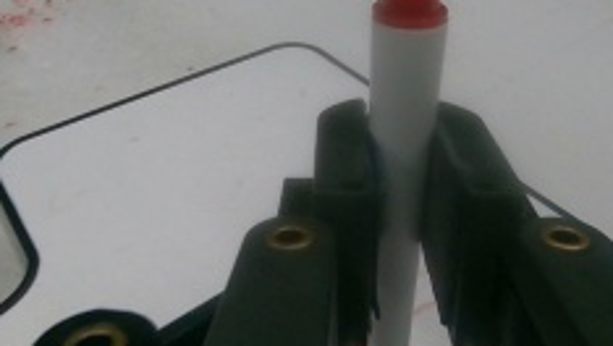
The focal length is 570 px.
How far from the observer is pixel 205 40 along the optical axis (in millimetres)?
310

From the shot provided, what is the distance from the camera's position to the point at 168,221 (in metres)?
0.21

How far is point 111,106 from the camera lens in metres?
0.26

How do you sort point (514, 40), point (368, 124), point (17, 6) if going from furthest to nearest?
1. point (17, 6)
2. point (514, 40)
3. point (368, 124)

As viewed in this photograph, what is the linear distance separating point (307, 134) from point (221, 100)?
4.7 cm

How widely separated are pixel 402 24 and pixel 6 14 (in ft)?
1.04

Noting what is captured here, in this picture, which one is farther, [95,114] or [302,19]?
[302,19]

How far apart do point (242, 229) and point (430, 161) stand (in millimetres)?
123

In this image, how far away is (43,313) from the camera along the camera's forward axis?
18.1 cm

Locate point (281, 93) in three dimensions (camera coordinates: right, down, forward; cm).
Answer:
(-1.1, -3.8, 26.7)

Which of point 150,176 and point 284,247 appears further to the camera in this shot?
point 150,176

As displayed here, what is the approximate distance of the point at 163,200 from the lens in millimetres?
216

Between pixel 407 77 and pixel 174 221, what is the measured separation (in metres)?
0.14

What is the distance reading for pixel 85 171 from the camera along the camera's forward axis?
0.746 feet

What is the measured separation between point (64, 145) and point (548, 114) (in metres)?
0.21

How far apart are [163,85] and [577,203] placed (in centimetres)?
19.4

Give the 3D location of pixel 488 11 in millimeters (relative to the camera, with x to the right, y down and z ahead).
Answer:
(112, -99, 336)

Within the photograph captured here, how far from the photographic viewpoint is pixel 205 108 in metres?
0.26

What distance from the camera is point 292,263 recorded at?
0.07 meters

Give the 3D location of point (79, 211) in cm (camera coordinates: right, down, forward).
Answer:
(-8.1, 1.3, 21.2)

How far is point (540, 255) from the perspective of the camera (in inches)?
2.59

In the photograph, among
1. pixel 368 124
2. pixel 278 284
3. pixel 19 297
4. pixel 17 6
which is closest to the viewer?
pixel 278 284
